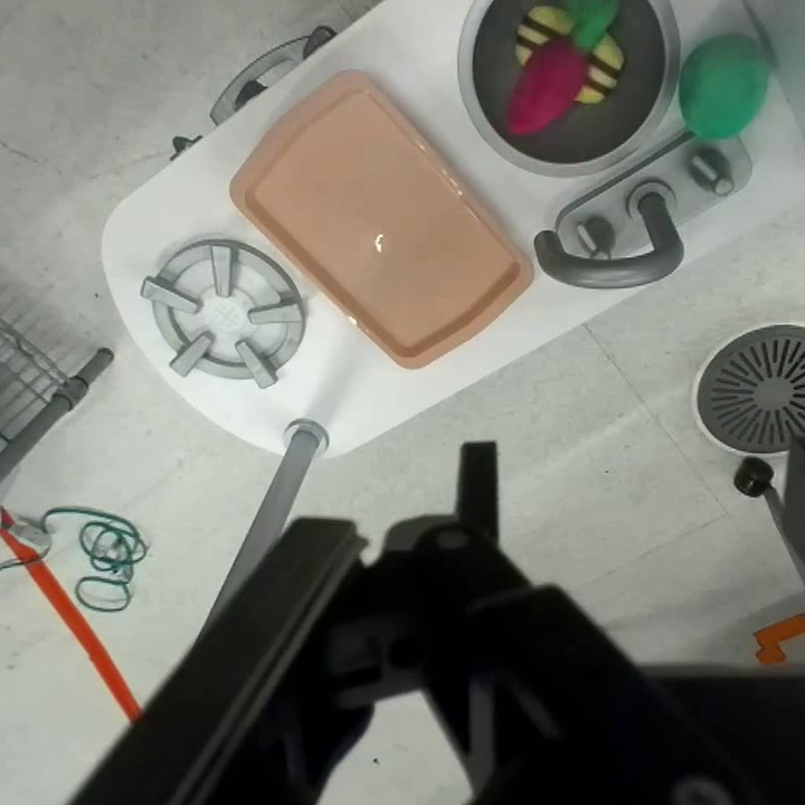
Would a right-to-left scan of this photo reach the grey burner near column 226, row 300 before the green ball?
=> no
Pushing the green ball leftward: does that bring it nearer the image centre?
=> yes
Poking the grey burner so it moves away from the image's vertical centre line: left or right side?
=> right
